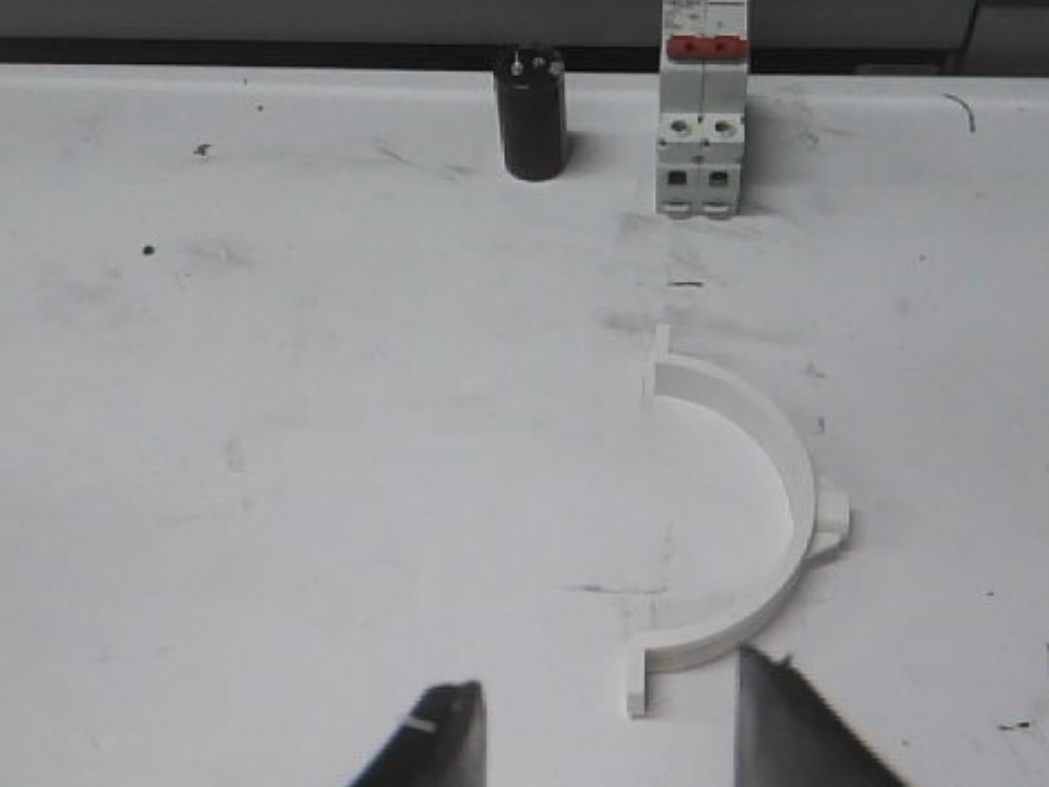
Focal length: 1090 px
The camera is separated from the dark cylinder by 0.46 m.
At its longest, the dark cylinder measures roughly 0.06 m.
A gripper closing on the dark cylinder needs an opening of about 0.03 m.
